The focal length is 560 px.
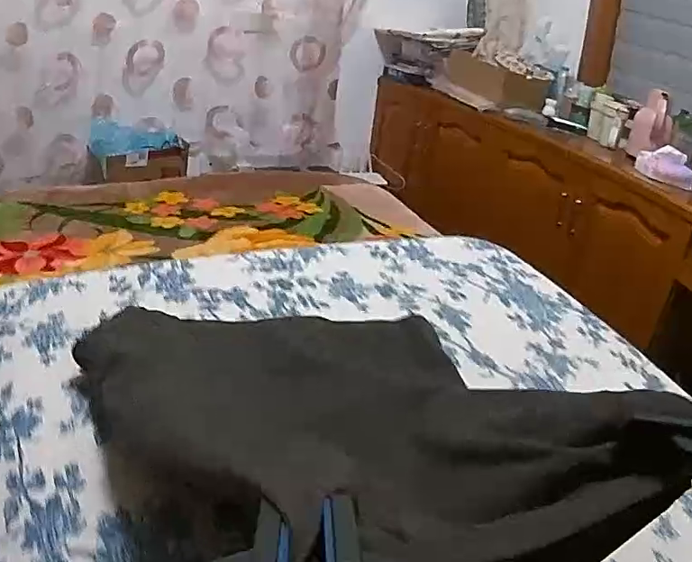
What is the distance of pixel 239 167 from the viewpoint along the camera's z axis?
2.115 m

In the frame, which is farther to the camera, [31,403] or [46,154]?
[46,154]

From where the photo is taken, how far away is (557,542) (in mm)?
136

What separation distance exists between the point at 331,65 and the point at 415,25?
1.447 feet

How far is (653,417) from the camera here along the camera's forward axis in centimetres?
16.1

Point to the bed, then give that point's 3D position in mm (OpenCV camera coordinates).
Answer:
[34,458], at (-154, 83, 234)

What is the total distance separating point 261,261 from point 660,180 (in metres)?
1.300

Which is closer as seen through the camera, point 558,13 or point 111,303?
point 111,303

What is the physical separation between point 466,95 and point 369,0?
24.54 inches

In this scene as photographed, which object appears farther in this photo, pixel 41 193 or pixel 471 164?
pixel 471 164

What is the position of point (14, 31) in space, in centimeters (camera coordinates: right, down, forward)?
(-108.8, -91.1, 153.1)

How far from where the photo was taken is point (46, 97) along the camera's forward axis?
1684 mm

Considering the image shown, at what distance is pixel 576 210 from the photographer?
1468 millimetres

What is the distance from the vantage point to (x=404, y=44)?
2126 millimetres

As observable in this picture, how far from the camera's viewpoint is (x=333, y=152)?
7.417ft

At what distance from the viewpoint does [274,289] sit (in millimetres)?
413

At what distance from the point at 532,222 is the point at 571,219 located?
0.152 meters

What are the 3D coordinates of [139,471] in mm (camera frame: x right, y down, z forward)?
(-98, 88, 240)
